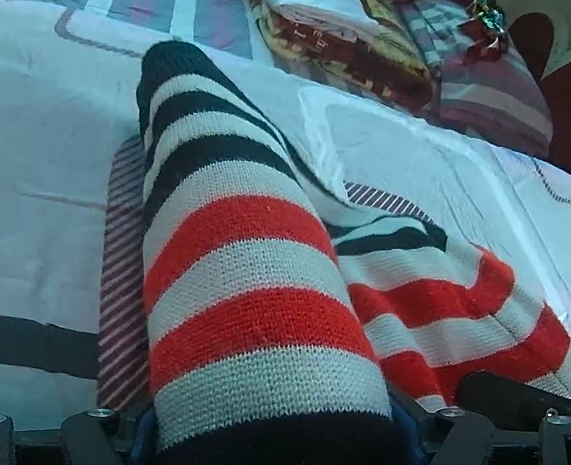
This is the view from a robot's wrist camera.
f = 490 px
Operator: How far away does pixel (x=565, y=194) sit from the point where this was shot?
Robot: About 56.6 centimeters.
Operator: does pixel (x=475, y=42) exceed 270 centimeters in distance from the camera
True or false?
Robot: False.
Operator: What's the z-distance of pixel (x=136, y=252) from the camera?
Robot: About 23.4 centimeters.
